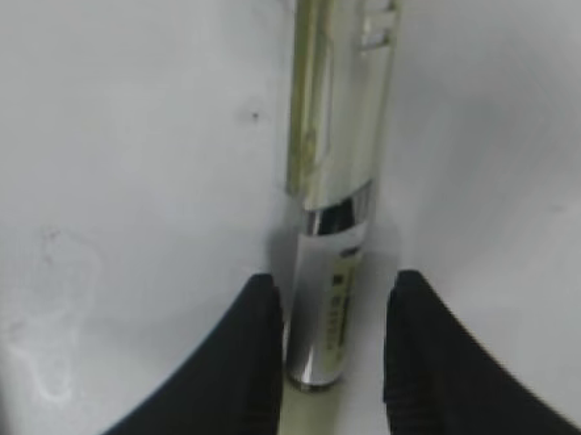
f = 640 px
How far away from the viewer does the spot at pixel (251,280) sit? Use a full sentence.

From where the picture was taken, the spot at pixel (251,280) is about 11.6 cm away.

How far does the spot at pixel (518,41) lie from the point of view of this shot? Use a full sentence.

The spot at pixel (518,41) sits 10.1 cm from the camera.

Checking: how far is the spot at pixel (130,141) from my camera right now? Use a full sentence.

Looking through the camera, the spot at pixel (130,141) is about 11.2 cm away.

